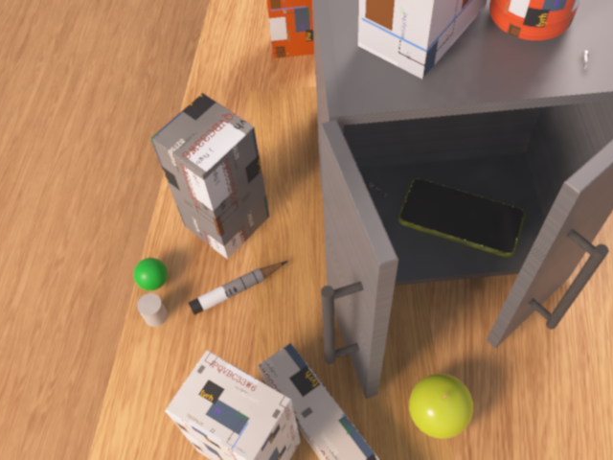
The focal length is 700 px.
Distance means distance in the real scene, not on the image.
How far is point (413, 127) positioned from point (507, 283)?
0.22 m

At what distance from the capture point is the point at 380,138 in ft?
2.81

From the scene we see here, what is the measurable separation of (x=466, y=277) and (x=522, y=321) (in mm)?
82

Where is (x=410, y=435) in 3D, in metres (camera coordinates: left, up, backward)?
(-0.111, -0.220, -0.750)

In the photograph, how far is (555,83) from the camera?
0.56 m

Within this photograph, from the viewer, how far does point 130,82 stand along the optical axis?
2262mm

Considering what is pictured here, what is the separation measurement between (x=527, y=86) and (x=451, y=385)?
1.037ft

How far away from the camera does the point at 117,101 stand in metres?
2.23

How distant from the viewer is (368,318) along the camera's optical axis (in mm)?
598

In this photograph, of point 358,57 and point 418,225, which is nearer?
point 358,57

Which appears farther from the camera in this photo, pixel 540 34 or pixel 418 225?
pixel 418 225

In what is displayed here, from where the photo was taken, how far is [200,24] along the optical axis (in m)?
2.38

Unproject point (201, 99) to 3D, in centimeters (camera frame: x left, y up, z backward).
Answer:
(11.2, 14.0, -75.5)

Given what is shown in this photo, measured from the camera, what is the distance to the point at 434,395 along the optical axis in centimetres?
71.0

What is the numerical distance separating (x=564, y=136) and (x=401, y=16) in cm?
32.5

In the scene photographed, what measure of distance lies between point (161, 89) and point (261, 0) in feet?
4.01

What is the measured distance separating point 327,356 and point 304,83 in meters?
0.46

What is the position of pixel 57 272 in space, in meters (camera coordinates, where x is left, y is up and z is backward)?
(0.680, -0.117, -1.931)

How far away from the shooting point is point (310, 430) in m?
0.72

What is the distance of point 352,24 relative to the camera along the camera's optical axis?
60.2cm
